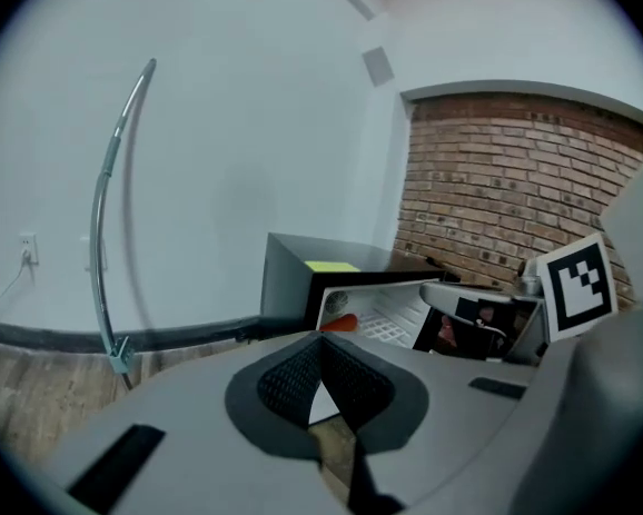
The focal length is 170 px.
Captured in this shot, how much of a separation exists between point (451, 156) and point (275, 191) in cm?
92.1

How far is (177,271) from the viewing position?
1.427ft

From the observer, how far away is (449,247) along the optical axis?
2.399 ft

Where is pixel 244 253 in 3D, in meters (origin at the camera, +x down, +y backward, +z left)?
(-0.014, -0.558, 0.272)

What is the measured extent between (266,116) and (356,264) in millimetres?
588

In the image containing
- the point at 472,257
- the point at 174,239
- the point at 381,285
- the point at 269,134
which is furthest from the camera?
the point at 472,257

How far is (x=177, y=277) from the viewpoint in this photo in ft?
1.437

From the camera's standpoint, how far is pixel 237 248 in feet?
1.769

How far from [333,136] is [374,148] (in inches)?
10.15

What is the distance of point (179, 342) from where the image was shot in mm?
472

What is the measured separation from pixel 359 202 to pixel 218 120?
0.669m

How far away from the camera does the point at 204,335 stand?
53.0 cm

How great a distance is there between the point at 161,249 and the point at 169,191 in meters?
0.174

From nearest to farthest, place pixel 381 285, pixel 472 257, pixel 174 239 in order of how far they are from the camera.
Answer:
pixel 381 285, pixel 174 239, pixel 472 257

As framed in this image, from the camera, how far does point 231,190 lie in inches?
18.71

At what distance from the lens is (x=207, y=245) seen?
475 millimetres

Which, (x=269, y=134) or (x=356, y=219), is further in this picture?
(x=356, y=219)

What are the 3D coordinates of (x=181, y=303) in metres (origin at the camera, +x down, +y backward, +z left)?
(0.160, -0.462, 0.471)

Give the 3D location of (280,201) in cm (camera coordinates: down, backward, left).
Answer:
(-20.4, -58.5, 14.9)

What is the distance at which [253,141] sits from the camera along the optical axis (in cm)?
46.6

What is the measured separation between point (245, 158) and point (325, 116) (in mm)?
393

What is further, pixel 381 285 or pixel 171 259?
pixel 171 259
